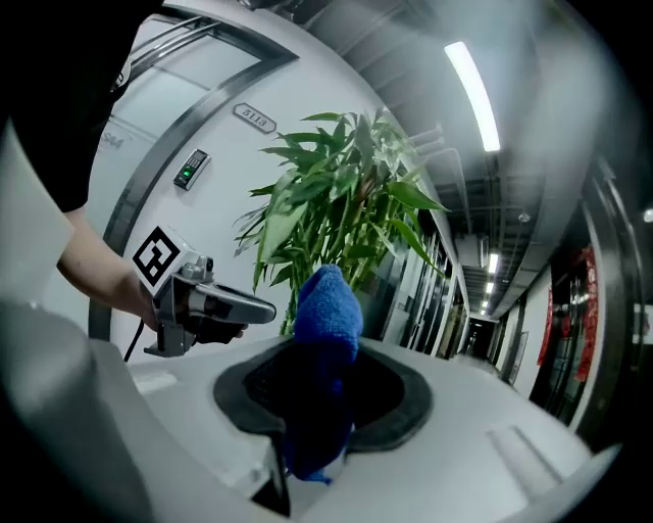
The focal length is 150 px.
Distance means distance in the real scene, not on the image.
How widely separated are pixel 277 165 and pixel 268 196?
185 mm

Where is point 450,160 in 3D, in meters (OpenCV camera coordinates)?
(1.478, -1.203, 1.379)

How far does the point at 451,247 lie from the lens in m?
2.75

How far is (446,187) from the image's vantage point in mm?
2017

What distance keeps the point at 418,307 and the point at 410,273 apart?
0.53 meters

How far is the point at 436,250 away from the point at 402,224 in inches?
87.94

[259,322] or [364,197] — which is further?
[364,197]

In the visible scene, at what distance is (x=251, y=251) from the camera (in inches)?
26.91

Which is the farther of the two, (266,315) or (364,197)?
(364,197)

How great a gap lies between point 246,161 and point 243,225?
328 millimetres

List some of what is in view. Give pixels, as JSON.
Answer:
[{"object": "blue cloth", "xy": [328, 305]}]

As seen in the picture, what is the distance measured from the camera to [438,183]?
6.725ft

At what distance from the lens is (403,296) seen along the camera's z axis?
1673mm

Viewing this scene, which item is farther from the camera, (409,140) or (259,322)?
(409,140)

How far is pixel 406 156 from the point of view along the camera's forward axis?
154.5 cm

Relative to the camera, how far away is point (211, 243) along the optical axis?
583mm

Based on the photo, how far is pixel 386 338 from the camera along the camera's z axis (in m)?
1.50

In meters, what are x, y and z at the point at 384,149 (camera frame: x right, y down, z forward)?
(0.144, -0.286, 0.336)
